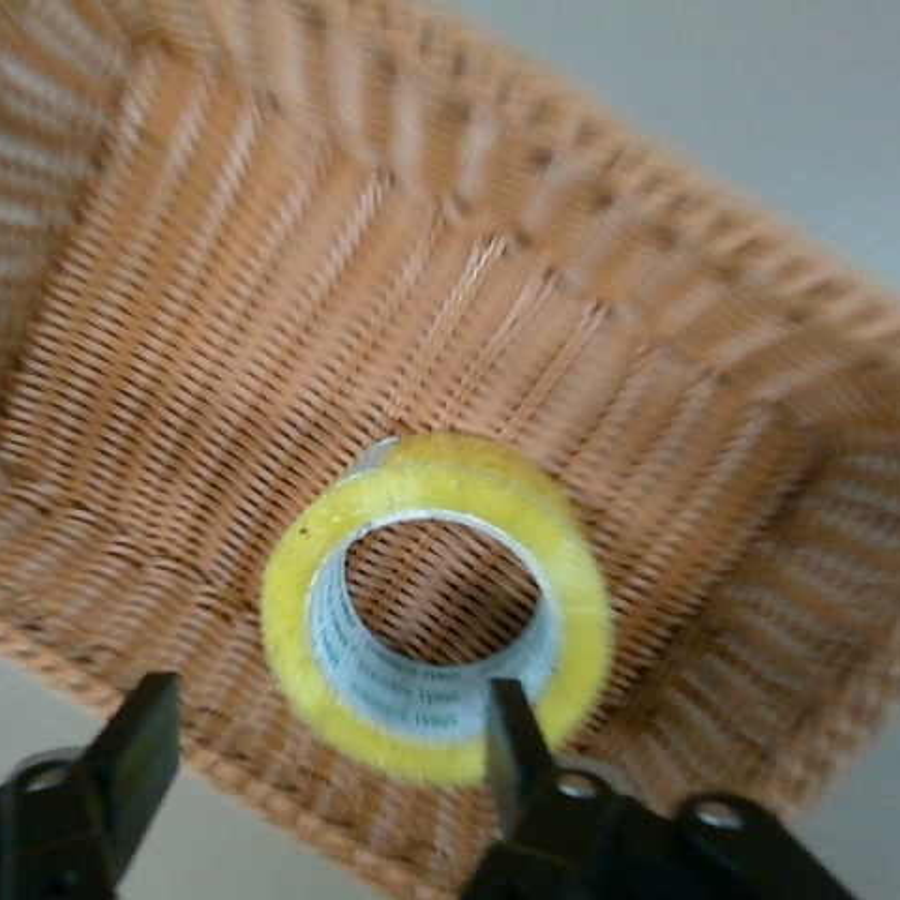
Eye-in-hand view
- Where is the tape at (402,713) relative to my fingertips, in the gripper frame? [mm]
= right 19, down 36 and forward 89
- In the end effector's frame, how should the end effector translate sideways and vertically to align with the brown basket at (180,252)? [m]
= left 0.063 and up 0.129
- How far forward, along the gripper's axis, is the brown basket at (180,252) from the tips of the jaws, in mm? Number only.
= 118
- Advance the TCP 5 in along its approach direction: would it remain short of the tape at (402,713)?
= no
